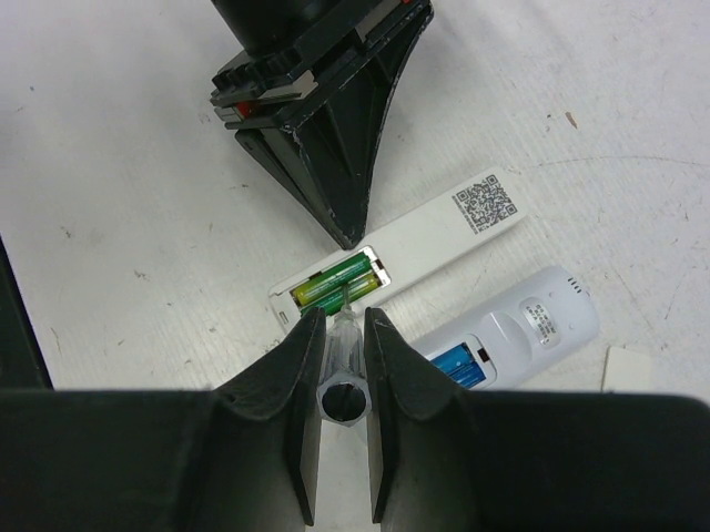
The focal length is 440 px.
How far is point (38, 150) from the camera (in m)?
0.268
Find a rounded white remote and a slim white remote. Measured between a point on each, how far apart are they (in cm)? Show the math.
Rounded white remote: at (534, 326), depth: about 22.5 cm
Slim white remote: at (443, 238), depth: about 23.6 cm
Gap in the image plane: about 6.4 cm
Depth gap = 23.6 - 22.5 = 1.1 cm
Distance = sqrt(gap in the image plane^2 + depth gap^2) = sqrt(6.4^2 + 1.1^2) = 6.5 cm
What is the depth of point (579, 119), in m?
0.275
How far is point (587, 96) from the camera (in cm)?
27.9
